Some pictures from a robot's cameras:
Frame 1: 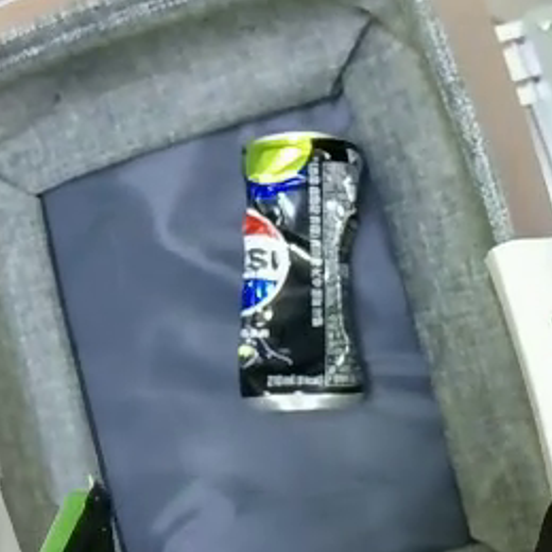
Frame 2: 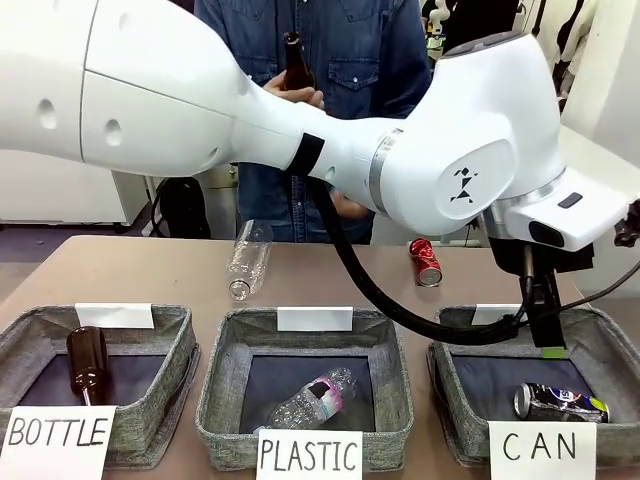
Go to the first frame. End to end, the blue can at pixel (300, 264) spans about 108 millimetres.
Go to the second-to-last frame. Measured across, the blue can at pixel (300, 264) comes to 43 millimetres.
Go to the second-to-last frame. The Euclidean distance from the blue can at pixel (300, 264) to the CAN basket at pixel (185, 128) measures 96 millimetres.
